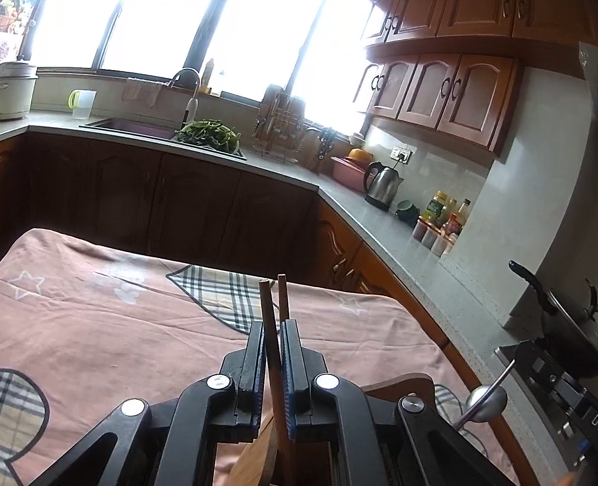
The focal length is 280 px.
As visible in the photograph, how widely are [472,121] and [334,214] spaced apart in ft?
2.289

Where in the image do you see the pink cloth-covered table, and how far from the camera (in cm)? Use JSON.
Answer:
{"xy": [80, 323], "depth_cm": 25.0}

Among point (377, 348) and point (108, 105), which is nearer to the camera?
point (377, 348)

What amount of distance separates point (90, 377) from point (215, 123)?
1.372 m

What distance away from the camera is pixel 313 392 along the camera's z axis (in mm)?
74

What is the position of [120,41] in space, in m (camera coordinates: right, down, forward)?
(-1.118, -1.373, 1.199)

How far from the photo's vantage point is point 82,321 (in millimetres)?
254

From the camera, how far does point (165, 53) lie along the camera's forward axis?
1360mm

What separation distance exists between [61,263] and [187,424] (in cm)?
41.7

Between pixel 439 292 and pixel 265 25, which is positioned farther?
pixel 265 25

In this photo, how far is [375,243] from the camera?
2.815 ft

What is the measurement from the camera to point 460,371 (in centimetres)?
48.5

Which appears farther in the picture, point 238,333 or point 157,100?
point 157,100

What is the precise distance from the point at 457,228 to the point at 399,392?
1.125 meters

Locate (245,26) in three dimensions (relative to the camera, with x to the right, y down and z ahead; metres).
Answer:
(-0.307, -1.459, 1.434)

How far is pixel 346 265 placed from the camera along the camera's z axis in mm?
979

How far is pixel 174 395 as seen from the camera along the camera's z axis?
0.778 ft

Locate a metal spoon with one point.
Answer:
(485,402)

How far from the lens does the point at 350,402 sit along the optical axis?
0.219 feet
